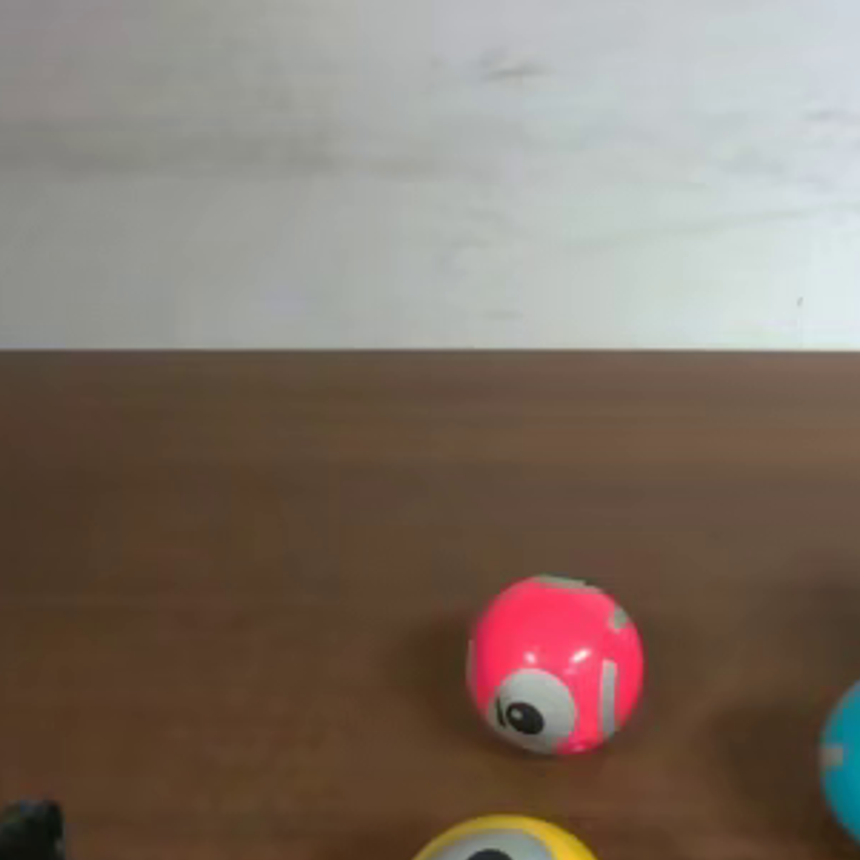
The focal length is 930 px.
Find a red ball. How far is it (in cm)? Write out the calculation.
Pixel: (558, 647)
Opposite edges: (555, 578), (555, 752)
Apparent size = 752 - 578 = 174 px
Physical size ≈ 5.6 cm
Depth = focal length × physical size / apparent size = 930 × 5.6 / 174 = 29.9 cm
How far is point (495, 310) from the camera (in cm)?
60.7
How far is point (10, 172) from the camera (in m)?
0.573
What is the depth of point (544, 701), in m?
0.288
